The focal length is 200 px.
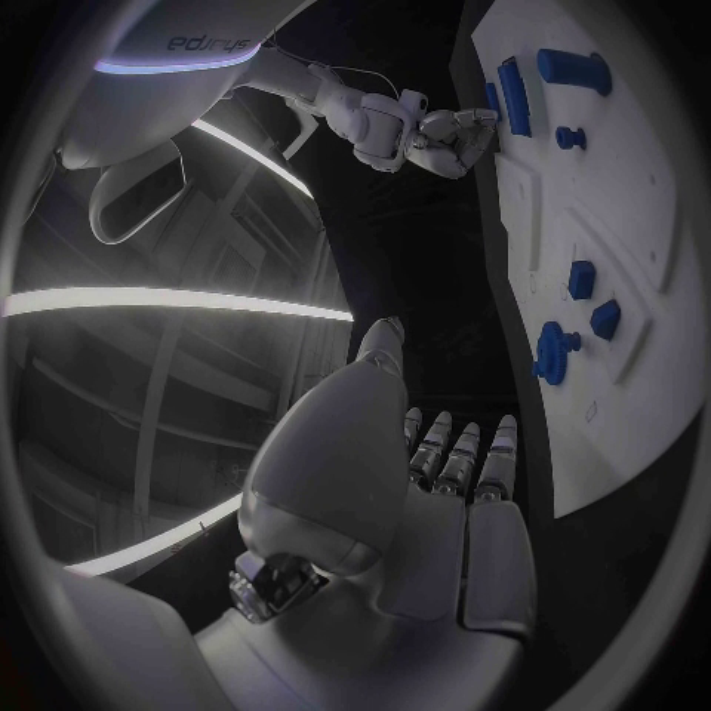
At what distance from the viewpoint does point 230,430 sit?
7.559 ft

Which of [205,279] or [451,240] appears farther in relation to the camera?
[205,279]

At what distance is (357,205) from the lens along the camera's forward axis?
4.133 ft

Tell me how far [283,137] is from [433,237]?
1068 mm

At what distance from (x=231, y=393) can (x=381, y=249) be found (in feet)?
6.896

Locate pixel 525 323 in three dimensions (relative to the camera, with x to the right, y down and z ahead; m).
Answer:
(0.286, -0.046, 0.278)

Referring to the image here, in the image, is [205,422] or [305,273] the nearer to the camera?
[205,422]

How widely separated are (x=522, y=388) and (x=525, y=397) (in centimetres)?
2.1

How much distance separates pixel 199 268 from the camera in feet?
5.934

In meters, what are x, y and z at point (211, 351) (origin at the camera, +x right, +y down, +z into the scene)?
(-1.786, -0.050, 2.082)

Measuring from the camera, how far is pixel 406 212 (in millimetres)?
1108

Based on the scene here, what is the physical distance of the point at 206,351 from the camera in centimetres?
203.4

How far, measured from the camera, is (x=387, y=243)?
1.299 meters

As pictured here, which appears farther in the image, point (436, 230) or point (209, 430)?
point (209, 430)

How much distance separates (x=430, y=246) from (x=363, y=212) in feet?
1.629

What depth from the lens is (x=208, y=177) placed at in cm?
165.1

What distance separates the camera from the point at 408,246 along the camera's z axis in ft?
4.016
